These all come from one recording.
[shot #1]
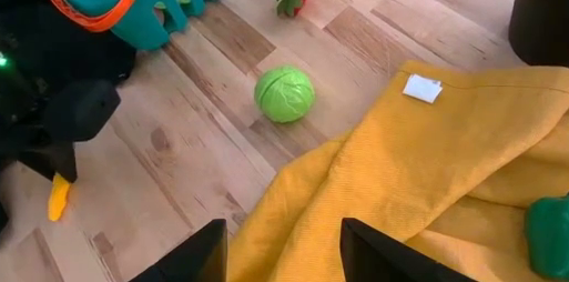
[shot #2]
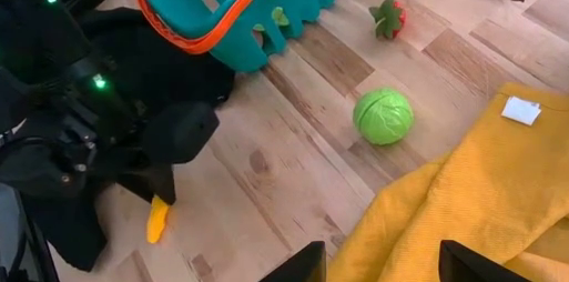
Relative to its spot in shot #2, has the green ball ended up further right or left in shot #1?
left
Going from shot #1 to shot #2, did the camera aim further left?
yes
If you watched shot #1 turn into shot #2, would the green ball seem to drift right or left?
right
